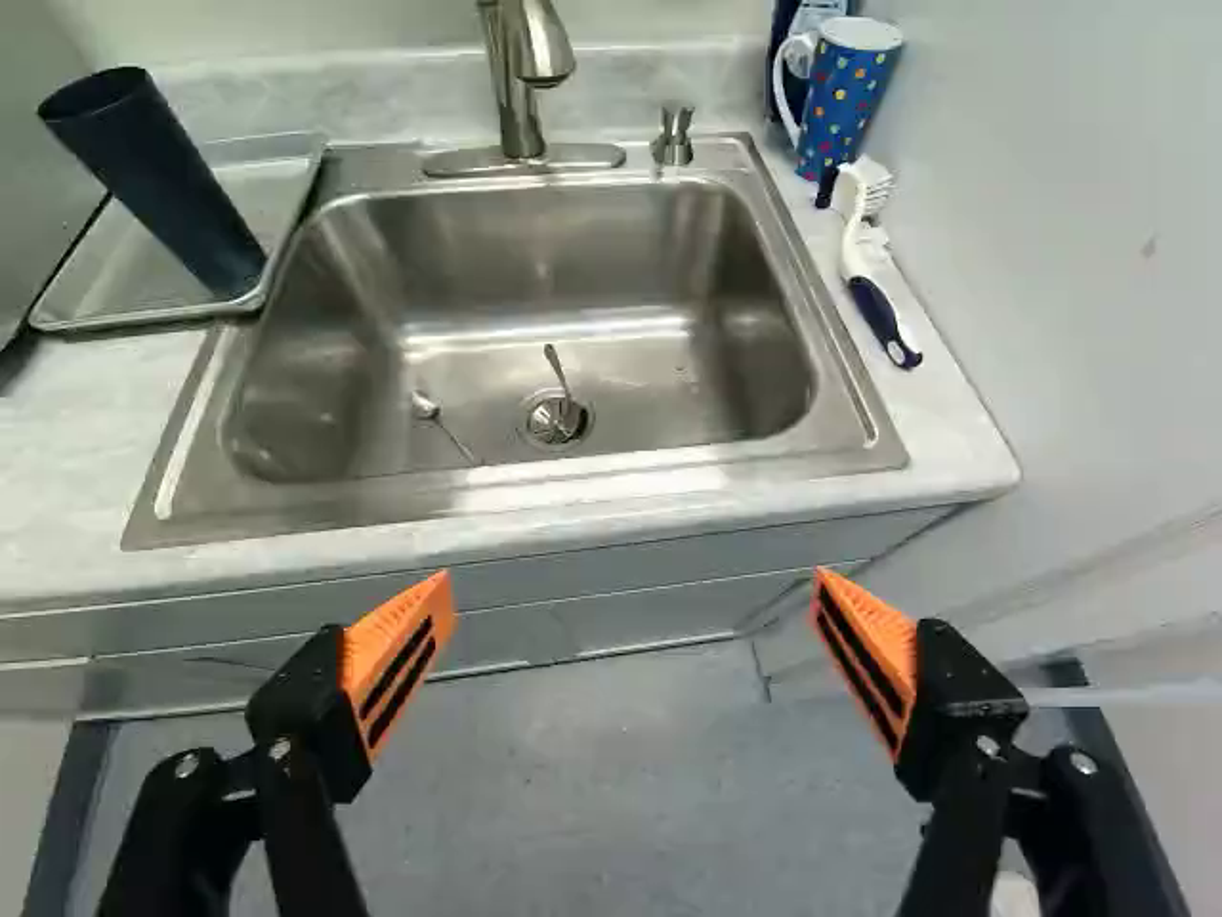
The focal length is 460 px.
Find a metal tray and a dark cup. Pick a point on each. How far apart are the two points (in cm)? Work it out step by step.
Metal tray: pixel (121, 277), depth ≈ 46.6 cm
Dark cup: pixel (142, 161), depth ≈ 36.0 cm
Gap across the image ≈ 14.4 cm
Depth gap = 46.6 − 36.0 = 10.6 cm
Straight-line distance = √(gap across the image² + depth gap²) = √(14.4² + 10.6²) = 17.9 cm
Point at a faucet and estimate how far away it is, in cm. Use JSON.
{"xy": [524, 29], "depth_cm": 43.4}
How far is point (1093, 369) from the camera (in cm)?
32.3
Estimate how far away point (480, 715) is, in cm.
103.6
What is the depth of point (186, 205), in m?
0.400
